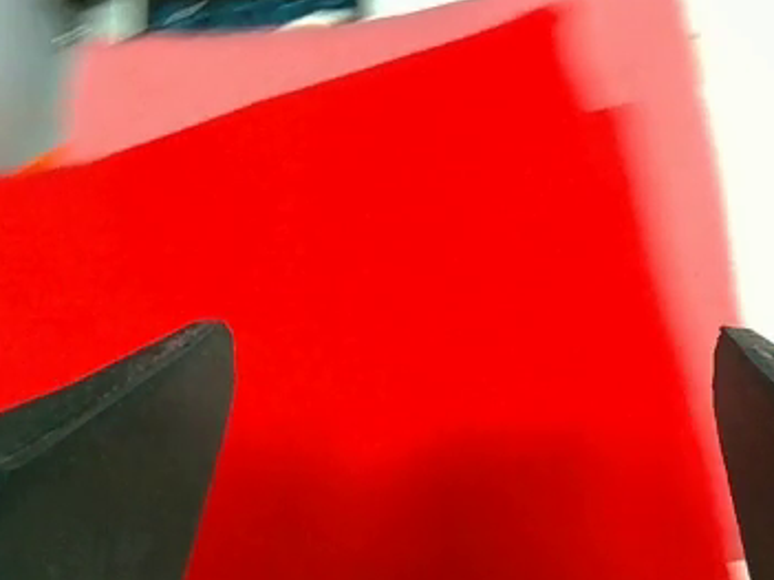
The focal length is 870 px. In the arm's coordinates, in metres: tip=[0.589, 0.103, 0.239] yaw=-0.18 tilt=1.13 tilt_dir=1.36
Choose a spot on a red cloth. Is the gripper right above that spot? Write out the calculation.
Red cloth: pixel (464, 503)
Spot straight below the gripper: (462, 400)
Gap right in the image: about 0.001 m
Gap up in the image: about -0.032 m
Image right, in the arm's axes = (cos(yaw), sin(yaw)) = (cos(-0.18), sin(-0.18)) = (0.984, -0.179)
Image up, in the arm's axes = (-sin(yaw), cos(yaw)) = (0.179, 0.984)
Move = gap right * image right + gap up * image up = 0.001 * (0.984, -0.179) + (-0.032) * (0.179, 0.984) = (-0.005, -0.032) m
Target = tip + move = (0.589, 0.103) + (-0.005, -0.032) = (0.584, 0.071) m
Distance to move = sqrt((-0.005)^2 + (-0.032)^2) = 0.032 m
Lined up (within 0.02 m)? 0.032 >= 0.02, so no
